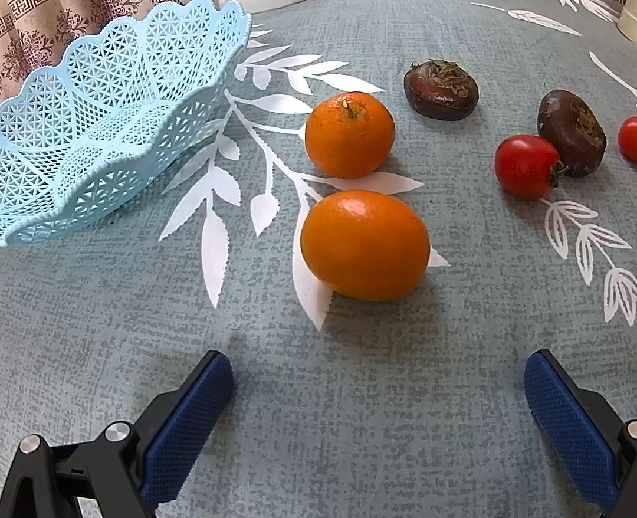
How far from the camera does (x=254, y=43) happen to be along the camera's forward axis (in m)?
0.264

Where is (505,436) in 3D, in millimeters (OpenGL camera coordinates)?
(54, -55, -90)

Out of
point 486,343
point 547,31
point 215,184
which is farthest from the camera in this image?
point 547,31

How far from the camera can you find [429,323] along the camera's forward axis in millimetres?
117

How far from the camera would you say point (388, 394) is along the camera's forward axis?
105 millimetres

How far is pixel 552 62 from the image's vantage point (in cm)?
19.8

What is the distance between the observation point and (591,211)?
0.128m

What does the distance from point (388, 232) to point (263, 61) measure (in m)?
0.203

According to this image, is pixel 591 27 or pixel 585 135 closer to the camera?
pixel 585 135

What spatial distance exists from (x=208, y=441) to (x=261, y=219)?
0.092m

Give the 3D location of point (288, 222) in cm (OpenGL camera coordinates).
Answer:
(-1.3, 1.5, -15.1)

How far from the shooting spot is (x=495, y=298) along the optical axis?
0.384 ft

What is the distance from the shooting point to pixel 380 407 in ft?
0.339

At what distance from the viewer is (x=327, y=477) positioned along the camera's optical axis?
0.306ft

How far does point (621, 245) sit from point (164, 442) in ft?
0.586

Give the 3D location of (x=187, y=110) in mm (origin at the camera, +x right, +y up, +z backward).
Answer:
(-55, 59, -132)

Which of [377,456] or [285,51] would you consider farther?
[285,51]

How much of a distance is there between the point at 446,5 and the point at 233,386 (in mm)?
358

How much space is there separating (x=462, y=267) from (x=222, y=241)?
0.321 feet

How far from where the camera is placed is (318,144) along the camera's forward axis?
0.481ft

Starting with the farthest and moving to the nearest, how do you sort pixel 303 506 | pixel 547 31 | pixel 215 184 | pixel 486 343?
pixel 547 31
pixel 215 184
pixel 486 343
pixel 303 506

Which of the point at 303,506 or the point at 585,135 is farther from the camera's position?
the point at 585,135

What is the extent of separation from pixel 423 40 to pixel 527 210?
172mm
